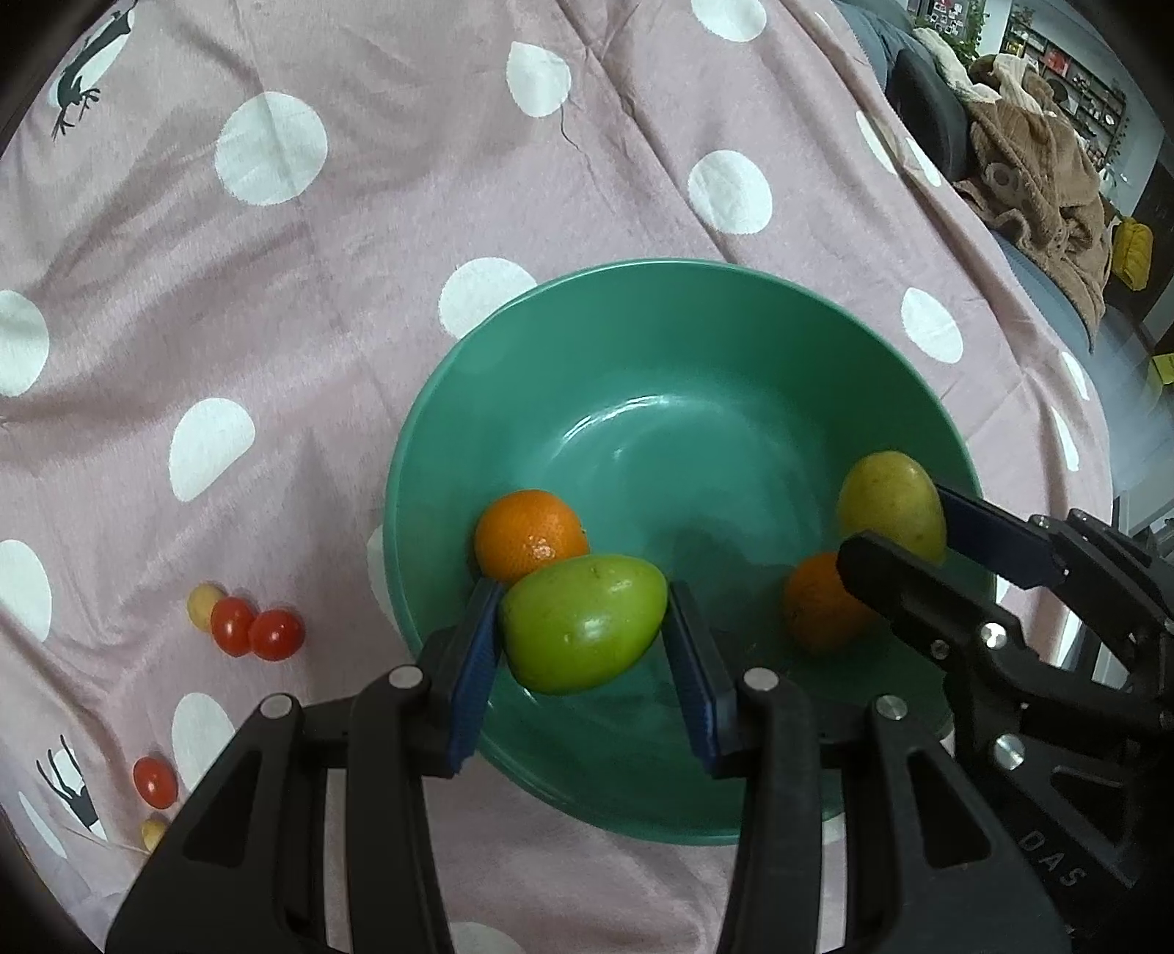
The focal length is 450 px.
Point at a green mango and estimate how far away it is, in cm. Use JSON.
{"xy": [580, 621], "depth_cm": 9.4}
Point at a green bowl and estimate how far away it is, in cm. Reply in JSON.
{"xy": [698, 409], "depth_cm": 22.1}
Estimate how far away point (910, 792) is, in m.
0.042
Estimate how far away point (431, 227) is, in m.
0.252
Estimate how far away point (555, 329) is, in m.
0.176
